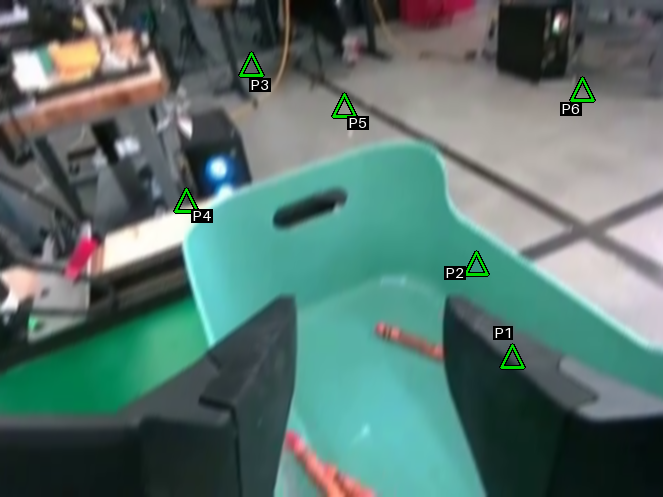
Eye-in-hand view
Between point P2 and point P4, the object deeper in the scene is point P4.
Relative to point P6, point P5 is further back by 1.7ft.
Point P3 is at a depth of 14.0ft.
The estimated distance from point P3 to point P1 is 15.2ft.
